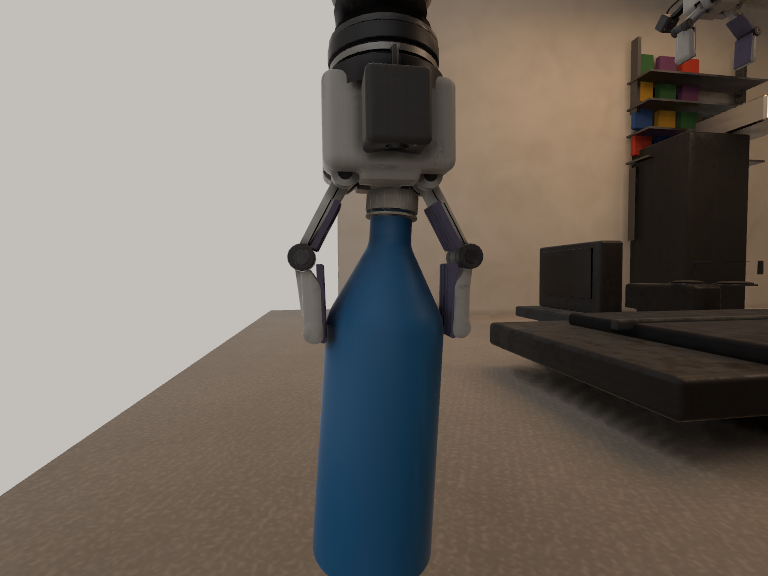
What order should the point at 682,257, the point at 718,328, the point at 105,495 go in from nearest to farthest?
the point at 105,495 < the point at 718,328 < the point at 682,257

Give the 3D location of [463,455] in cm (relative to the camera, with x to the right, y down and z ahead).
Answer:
(14.6, 30.8, 69.8)

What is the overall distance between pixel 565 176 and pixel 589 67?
918 millimetres

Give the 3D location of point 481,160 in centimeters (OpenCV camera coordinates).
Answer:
(77.3, -101.1, 301.1)

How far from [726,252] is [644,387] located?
2.982 metres

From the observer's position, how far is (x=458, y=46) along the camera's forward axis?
2.948 metres

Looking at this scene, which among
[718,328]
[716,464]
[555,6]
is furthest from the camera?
[555,6]

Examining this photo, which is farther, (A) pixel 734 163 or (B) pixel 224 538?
(A) pixel 734 163

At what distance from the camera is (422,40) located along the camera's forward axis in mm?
196

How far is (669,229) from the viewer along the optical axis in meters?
2.876

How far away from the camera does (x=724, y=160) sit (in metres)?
2.779

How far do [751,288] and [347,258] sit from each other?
3.673 meters

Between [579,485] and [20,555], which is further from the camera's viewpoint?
[579,485]

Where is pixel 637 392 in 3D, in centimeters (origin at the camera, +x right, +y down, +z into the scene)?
(47.6, 19.6, 71.3)

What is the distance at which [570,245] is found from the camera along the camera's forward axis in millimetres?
1917

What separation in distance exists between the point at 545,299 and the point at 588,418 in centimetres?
135.8

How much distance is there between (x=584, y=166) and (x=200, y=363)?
125.60 inches

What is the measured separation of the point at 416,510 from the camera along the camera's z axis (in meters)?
0.206

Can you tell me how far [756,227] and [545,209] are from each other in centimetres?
207.8

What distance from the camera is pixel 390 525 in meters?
0.199

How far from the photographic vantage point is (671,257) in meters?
2.863

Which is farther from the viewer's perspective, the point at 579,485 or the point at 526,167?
the point at 526,167

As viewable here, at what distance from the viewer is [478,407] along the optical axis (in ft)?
3.108
